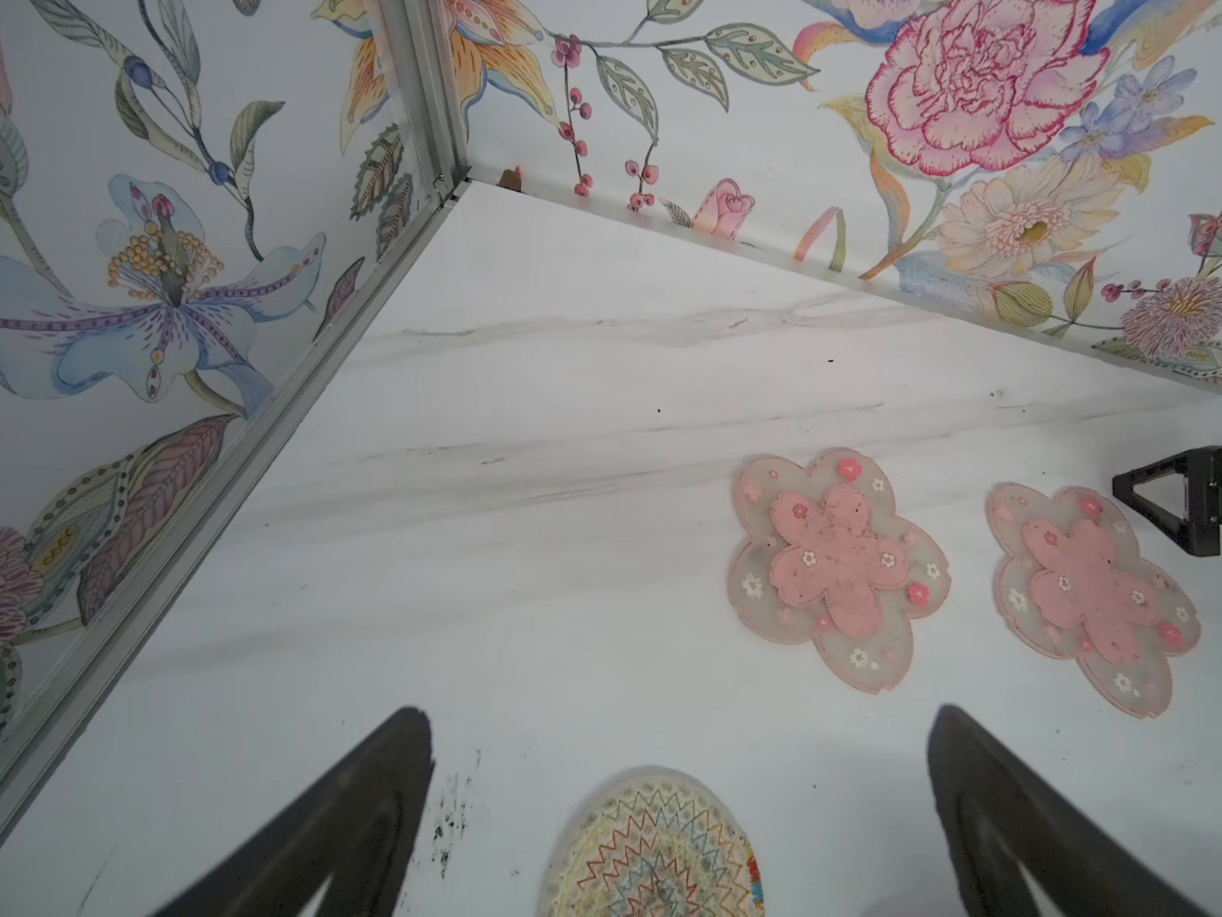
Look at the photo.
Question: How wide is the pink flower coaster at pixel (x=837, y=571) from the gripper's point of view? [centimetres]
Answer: It measures about 14.5 centimetres.

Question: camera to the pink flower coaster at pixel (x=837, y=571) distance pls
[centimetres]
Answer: That's 33.8 centimetres.

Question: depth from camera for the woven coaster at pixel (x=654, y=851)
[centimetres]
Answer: Looks like 24.9 centimetres.

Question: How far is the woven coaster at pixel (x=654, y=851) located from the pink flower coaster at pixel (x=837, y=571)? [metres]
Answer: 0.181 metres

